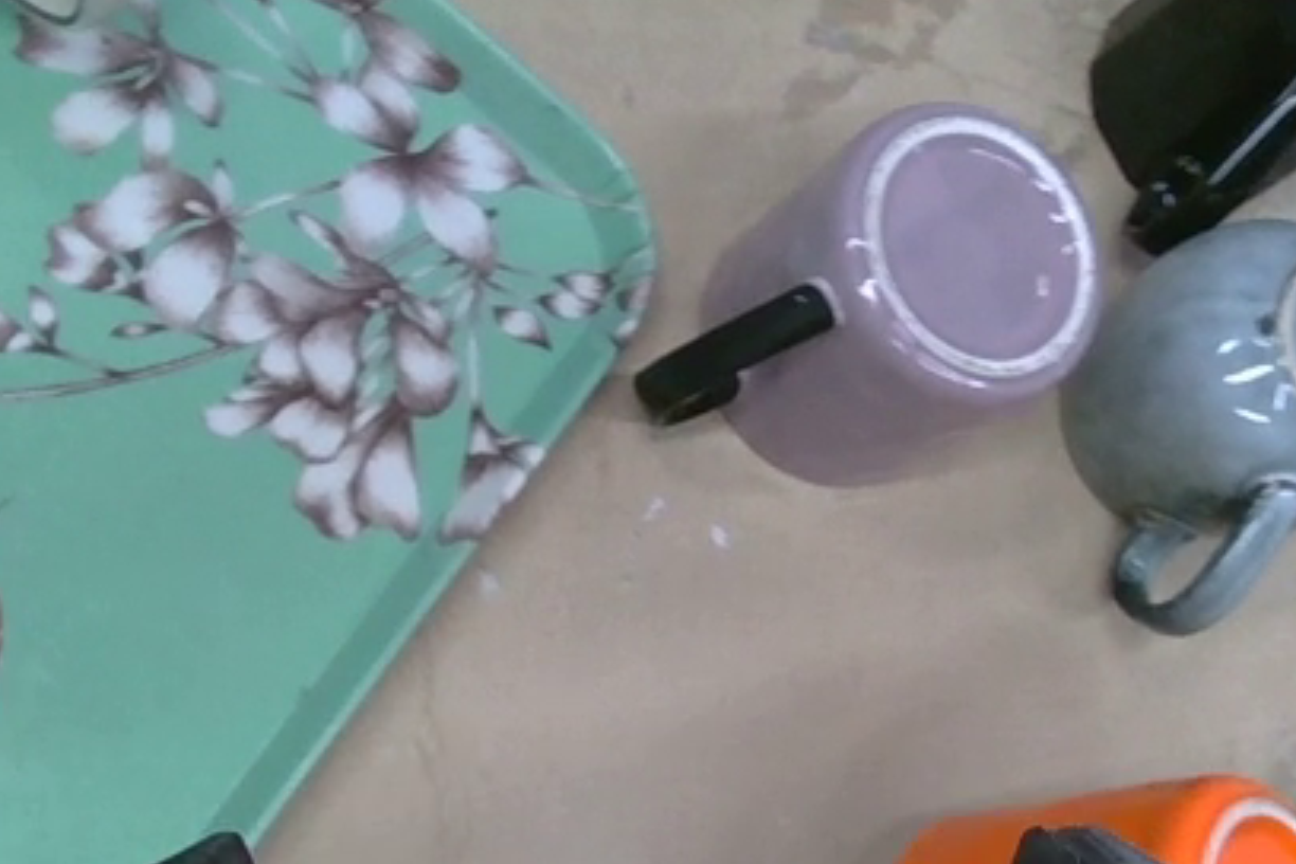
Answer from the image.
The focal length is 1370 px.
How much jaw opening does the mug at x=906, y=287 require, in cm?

Around 7.8 cm across.

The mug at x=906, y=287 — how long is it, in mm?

It measures roughly 114 mm.

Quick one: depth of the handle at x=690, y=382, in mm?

About 359 mm from the camera.

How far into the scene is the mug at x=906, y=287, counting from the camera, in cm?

34.0 cm, roughly.

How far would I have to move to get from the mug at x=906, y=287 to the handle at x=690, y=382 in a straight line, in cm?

Close to 6.1 cm.

